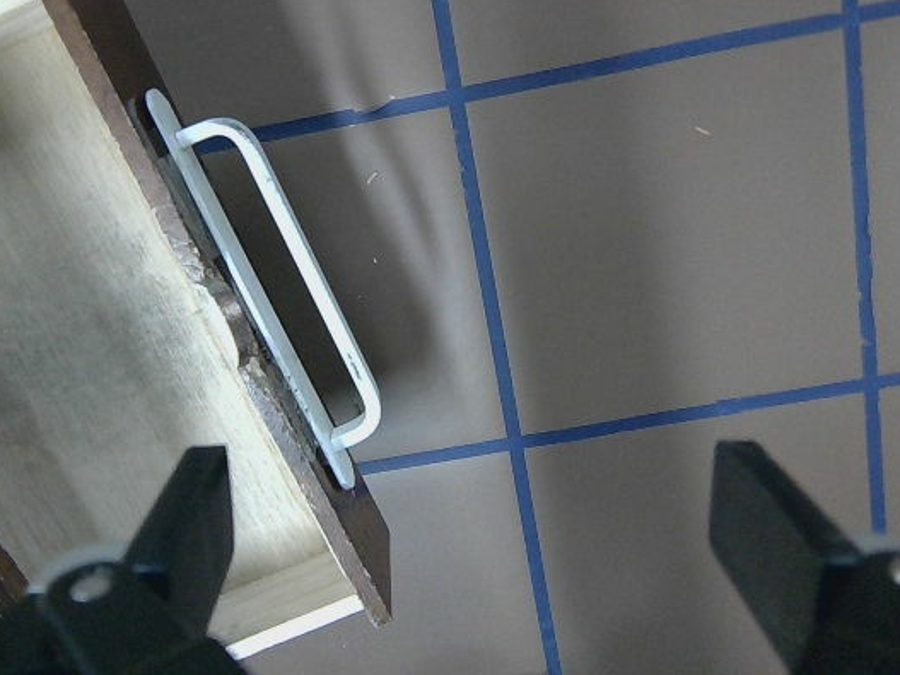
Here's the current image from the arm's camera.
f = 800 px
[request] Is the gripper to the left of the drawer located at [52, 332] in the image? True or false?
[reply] False.
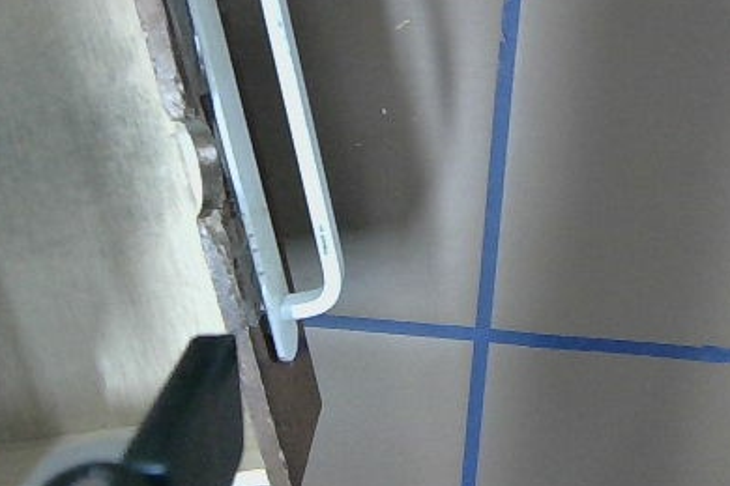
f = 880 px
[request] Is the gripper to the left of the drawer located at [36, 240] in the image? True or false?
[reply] False.
